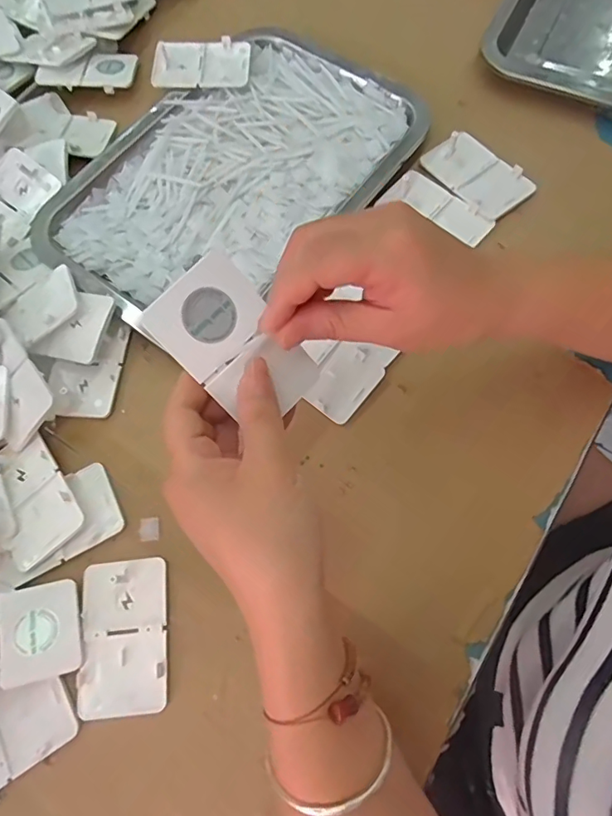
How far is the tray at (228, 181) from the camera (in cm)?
40.3
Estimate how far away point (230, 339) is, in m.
0.24
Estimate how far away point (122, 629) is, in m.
0.29
